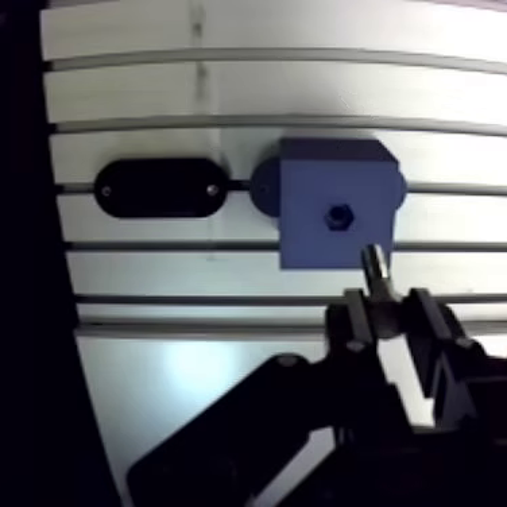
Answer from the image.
To reach the black oblong holder at <146, 188>, which way would the blue block at <340, 177> need to slide across the image, right or left?

left

Does the black oblong holder at <146, 188> have a width above 10 cm? Return a boolean.

false

